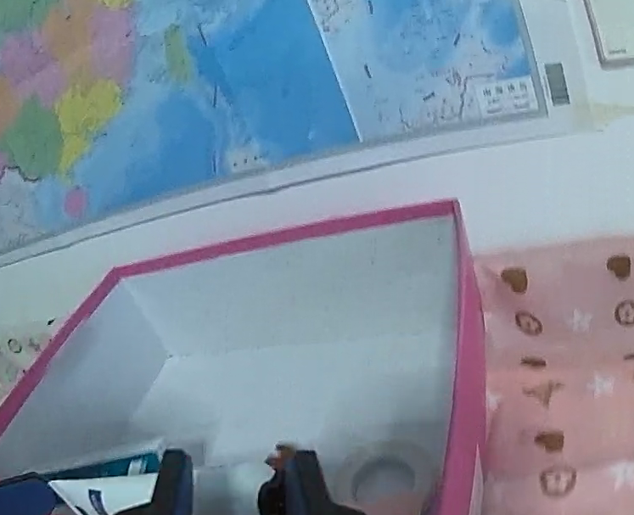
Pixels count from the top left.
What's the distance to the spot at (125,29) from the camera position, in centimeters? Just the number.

35.8

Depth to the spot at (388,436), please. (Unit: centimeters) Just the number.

31.6

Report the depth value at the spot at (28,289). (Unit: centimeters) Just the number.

54.6

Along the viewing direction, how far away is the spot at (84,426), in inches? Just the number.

14.3

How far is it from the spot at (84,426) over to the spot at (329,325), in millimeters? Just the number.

210

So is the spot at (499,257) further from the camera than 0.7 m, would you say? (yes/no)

no

